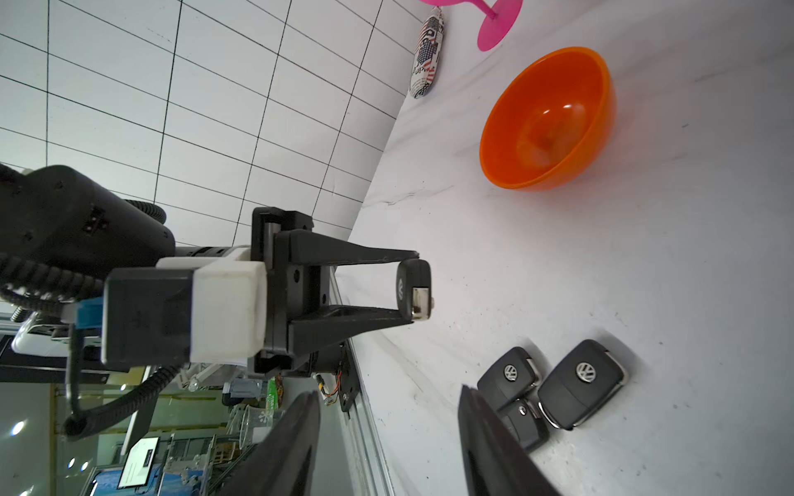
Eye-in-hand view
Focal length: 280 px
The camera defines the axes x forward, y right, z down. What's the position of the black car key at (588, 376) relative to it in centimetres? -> (19.9, 14.6, 8.6)
